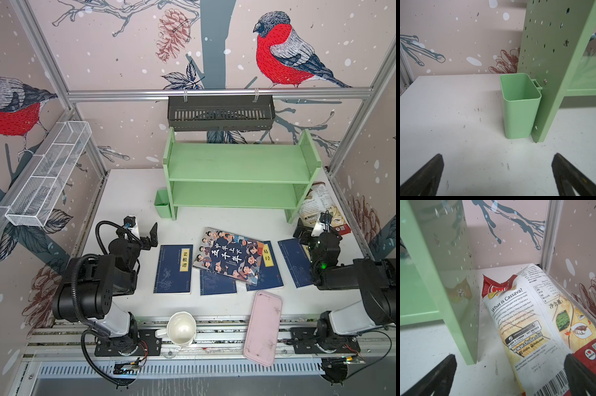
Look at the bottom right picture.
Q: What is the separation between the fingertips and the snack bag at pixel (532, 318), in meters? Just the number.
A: 0.105
